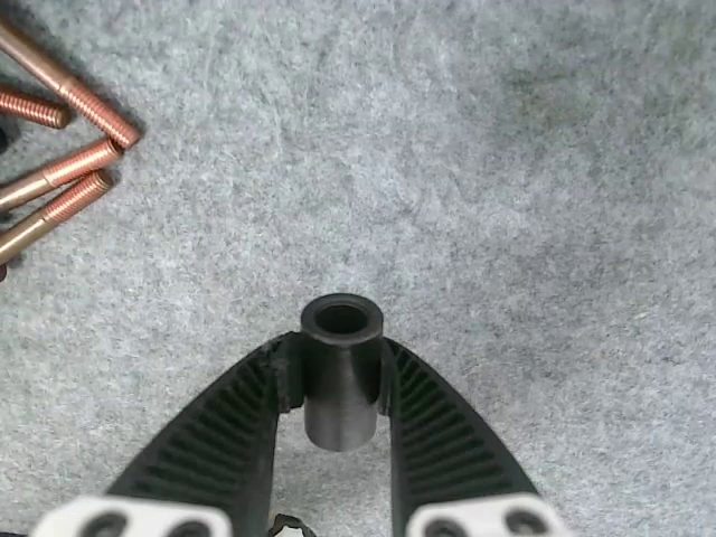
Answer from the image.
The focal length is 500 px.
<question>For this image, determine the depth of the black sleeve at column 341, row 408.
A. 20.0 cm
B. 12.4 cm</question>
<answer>B.</answer>
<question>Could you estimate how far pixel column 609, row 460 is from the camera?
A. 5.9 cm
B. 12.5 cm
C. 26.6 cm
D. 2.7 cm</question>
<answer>C.</answer>
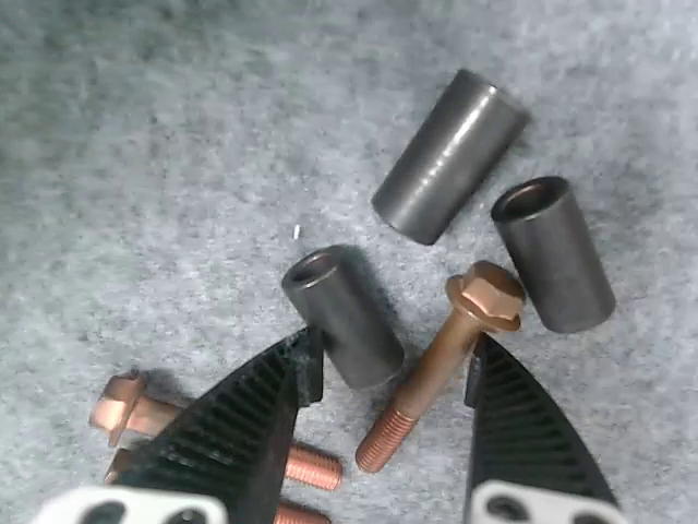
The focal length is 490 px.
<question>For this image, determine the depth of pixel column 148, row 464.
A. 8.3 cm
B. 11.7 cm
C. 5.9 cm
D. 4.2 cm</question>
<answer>A.</answer>
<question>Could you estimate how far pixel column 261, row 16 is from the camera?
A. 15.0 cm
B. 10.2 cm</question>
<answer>B.</answer>
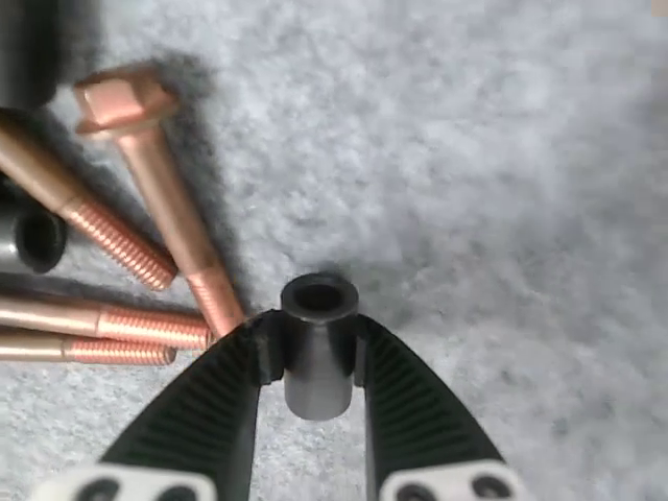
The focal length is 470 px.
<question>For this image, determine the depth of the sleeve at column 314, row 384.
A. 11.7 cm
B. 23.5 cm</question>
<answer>A.</answer>
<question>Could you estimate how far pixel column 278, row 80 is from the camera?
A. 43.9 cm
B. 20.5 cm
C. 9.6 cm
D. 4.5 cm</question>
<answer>C.</answer>
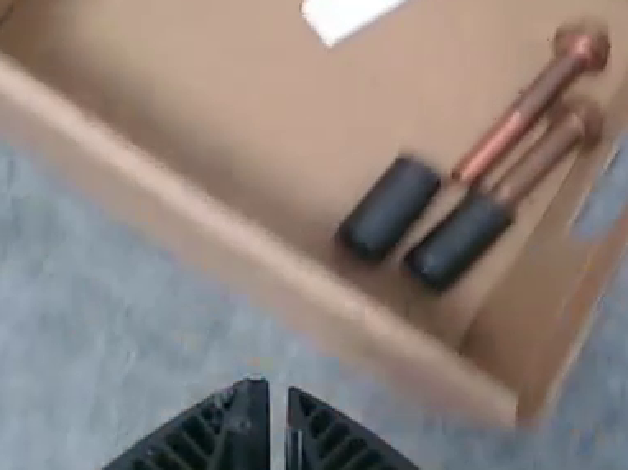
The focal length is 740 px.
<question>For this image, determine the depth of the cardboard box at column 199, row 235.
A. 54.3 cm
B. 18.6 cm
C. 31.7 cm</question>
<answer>B.</answer>
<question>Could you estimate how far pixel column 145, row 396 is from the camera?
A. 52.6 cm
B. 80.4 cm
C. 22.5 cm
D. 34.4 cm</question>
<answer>C.</answer>
